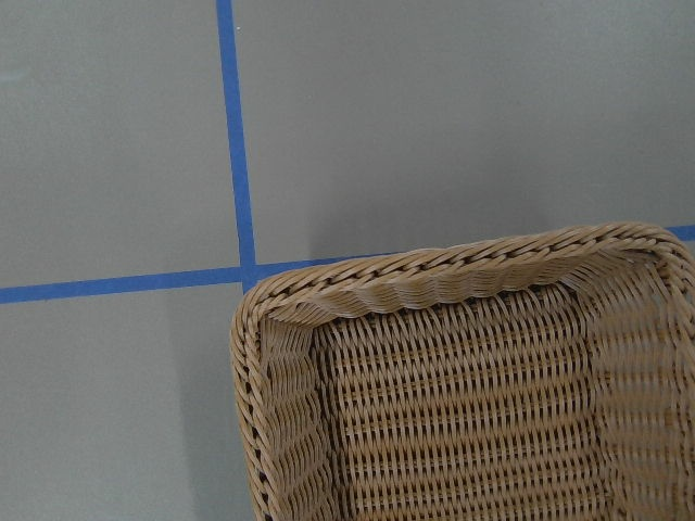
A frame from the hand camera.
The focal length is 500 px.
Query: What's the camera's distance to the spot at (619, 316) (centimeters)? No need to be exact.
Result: Depth: 29 centimeters.
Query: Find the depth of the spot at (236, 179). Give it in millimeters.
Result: It's 329 millimeters away.
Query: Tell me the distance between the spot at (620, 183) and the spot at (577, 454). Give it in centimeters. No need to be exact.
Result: Straight line: 17 centimeters.
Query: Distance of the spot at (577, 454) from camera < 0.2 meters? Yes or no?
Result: no
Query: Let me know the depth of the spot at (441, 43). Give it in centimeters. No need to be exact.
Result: Looks like 33 centimeters.
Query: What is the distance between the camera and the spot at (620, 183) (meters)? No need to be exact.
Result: It's about 0.33 meters away.
